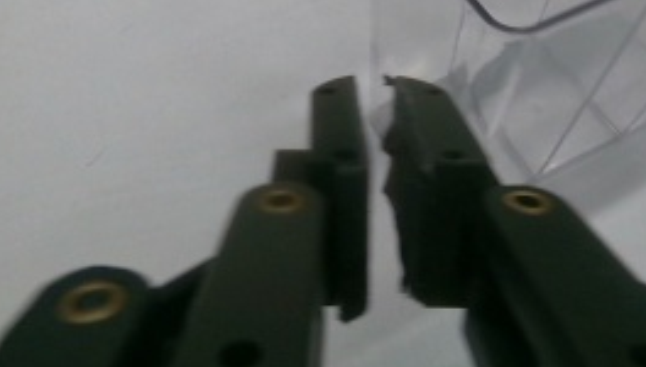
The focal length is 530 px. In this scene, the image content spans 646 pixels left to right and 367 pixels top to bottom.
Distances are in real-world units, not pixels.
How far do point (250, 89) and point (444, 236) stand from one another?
0.16 metres

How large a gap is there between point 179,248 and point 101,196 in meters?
0.04

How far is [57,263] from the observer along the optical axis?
19.5 cm

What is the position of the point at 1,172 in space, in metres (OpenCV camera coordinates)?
(-0.128, -0.004, 0.214)

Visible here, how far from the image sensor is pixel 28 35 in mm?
249

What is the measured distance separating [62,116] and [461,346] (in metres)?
0.18

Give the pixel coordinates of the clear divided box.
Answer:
[566,15]

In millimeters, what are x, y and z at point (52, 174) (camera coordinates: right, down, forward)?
(-107, -3, 212)

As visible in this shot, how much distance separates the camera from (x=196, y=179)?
0.681ft

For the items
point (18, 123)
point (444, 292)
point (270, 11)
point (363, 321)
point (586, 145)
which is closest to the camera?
point (444, 292)

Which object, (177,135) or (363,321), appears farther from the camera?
(177,135)

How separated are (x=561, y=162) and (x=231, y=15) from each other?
15.9 centimetres

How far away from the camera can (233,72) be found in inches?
9.14

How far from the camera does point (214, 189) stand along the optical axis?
0.674ft

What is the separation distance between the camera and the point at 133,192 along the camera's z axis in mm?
207

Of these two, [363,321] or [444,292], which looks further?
[363,321]

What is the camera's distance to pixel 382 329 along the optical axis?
177mm

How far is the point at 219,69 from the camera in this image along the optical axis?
23.3 centimetres
